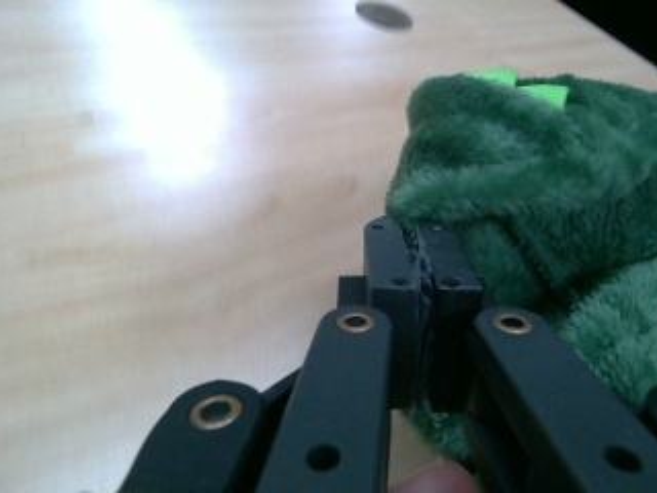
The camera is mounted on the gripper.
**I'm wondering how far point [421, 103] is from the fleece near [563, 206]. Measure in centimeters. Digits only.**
5.1

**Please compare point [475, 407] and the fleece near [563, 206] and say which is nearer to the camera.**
point [475, 407]

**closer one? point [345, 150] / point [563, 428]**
point [563, 428]

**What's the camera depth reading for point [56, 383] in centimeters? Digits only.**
14.4

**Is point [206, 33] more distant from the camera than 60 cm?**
No.

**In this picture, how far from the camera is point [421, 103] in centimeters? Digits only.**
13.3

